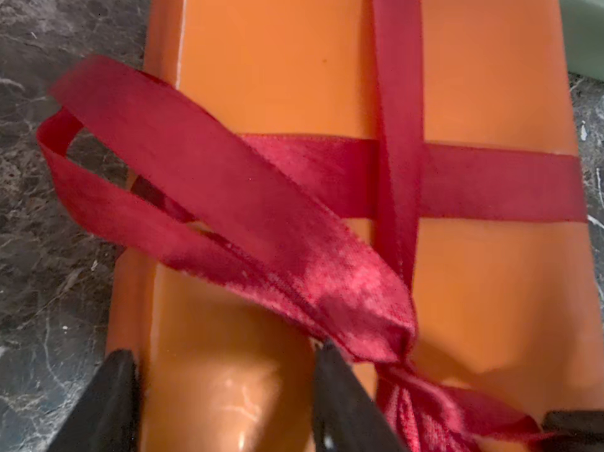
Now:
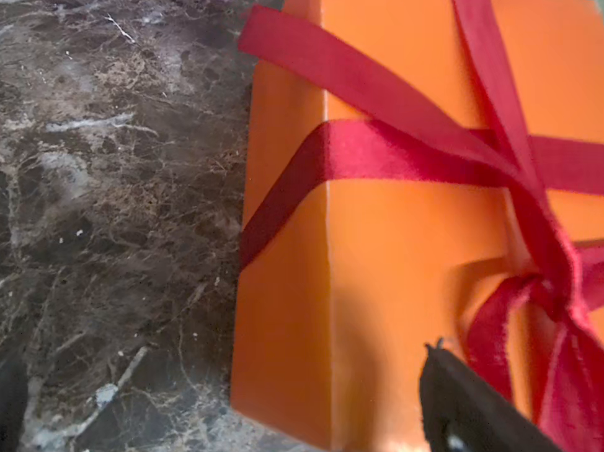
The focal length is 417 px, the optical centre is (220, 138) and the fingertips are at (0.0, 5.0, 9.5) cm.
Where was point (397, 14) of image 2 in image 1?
out of view
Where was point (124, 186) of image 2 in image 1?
out of view
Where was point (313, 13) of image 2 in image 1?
out of view
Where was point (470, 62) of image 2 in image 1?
[371, 39]
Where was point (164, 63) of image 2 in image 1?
out of view
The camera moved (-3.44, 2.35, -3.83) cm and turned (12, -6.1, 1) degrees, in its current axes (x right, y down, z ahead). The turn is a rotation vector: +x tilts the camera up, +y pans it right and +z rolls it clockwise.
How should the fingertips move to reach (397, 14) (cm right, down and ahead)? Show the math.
Match in image 1: out of view, so can't triangulate
Depth ≈ 16.0 cm
Right of the camera ≈ 6.8 cm
Down from the camera ≈ -4.5 cm
Offset = (right, down, depth) - fingertips = (6.8, -4.5, 16.0) - (0.0, 5.0, 9.5) = (6.8, -9.5, 6.5) cm
If I closed now, would that point be between the fingertips? no
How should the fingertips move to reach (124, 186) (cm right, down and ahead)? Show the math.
Match in image 1: out of view, so can't triangulate
Depth ≈ 22.5 cm
Right of the camera ≈ -5.1 cm
Down from the camera ≈ 2.4 cm
Offset = (right, down, depth) - fingertips = (-5.1, 2.4, 22.5) - (0.0, 5.0, 9.5) = (-5.1, -2.6, 13.0) cm
If I closed now, would that point be between the fingertips? no
